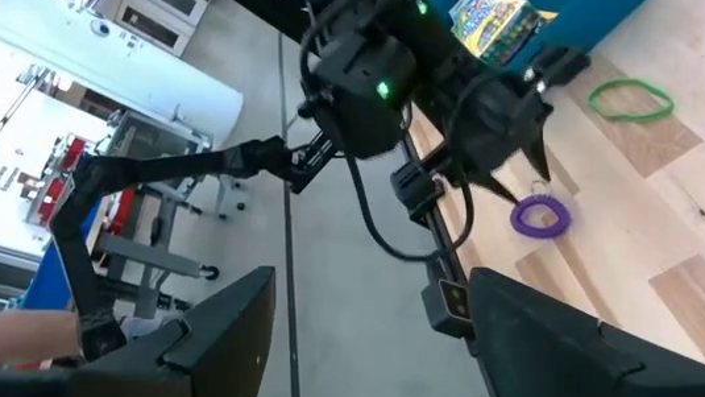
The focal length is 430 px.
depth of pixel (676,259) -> ~0.32 meters
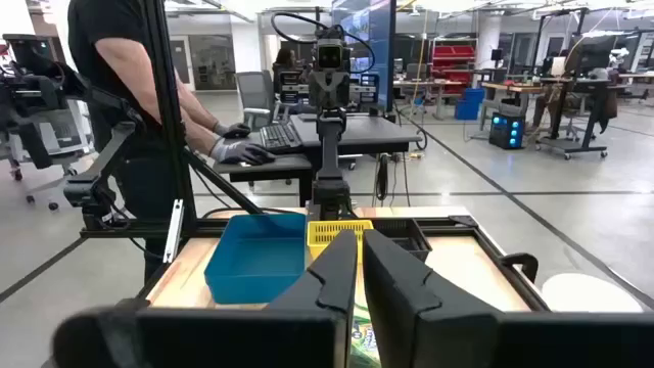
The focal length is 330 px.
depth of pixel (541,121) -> ~4.86 meters
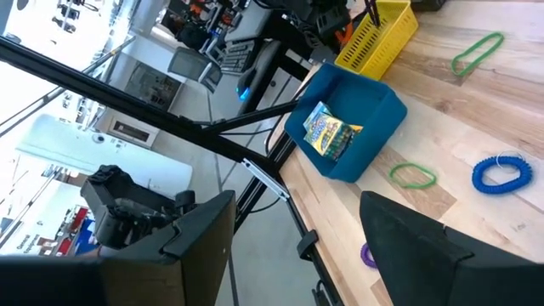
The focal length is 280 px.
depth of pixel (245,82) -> ~1.05 meters
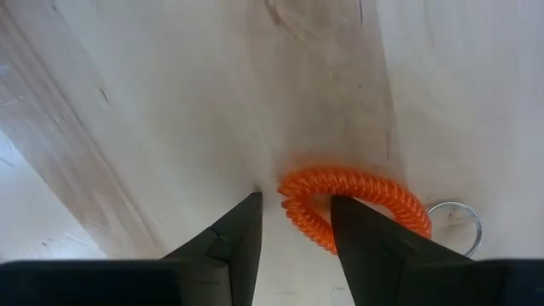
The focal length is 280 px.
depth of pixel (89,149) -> ~0.09 meters
